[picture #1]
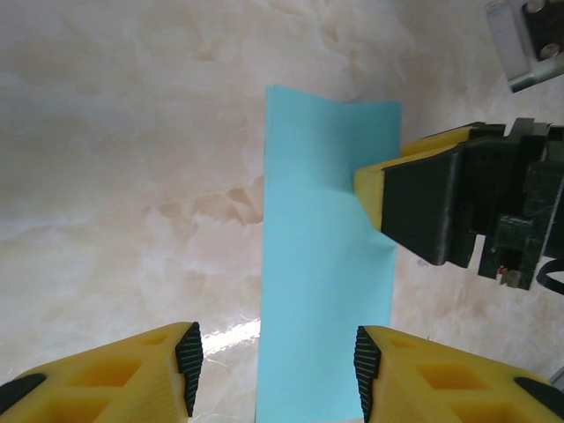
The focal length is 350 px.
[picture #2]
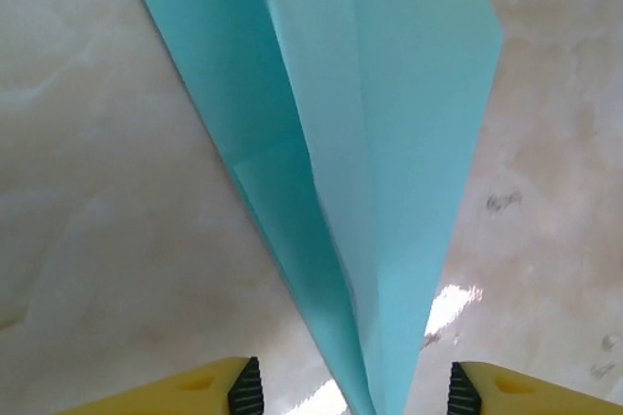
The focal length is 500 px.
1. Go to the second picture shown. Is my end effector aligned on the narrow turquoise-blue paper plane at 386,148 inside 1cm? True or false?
false
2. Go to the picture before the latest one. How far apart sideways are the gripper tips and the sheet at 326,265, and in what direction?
3.1cm right.
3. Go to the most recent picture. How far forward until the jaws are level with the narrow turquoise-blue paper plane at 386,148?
That'd be 7.1cm.
